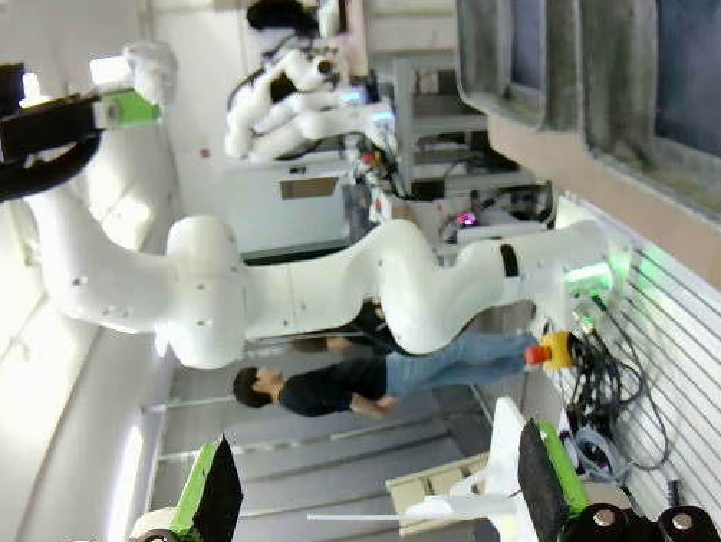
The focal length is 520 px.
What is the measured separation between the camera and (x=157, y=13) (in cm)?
497.1

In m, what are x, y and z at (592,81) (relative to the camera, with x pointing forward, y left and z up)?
(0.477, -0.234, 0.196)

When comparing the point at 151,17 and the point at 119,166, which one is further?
the point at 151,17

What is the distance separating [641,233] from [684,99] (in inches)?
6.71

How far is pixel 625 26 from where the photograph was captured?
1.501 feet

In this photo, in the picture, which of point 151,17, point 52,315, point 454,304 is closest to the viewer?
point 454,304

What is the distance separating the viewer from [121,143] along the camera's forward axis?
383.6 centimetres

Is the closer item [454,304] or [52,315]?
[454,304]

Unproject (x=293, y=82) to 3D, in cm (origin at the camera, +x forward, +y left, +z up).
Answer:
(218.6, 28.8, 82.1)

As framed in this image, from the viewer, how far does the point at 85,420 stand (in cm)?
253.4

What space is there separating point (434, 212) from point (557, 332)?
1.778 meters

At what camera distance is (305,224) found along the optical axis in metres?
5.457

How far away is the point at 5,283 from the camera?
193.3 cm

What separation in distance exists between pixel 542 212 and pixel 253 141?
1495 millimetres

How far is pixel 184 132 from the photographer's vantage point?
17.902 feet

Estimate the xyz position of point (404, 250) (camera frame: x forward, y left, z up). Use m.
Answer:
(0.816, -0.068, 0.032)

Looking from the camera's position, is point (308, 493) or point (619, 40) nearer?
point (619, 40)

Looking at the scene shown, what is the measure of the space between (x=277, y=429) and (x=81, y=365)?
5.801 feet

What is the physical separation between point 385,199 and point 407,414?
214.5 cm

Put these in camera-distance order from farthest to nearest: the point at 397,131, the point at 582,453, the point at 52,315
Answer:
1. the point at 52,315
2. the point at 397,131
3. the point at 582,453

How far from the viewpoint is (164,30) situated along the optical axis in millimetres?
5063

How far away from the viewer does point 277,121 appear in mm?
2190

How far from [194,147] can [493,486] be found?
521.8 cm
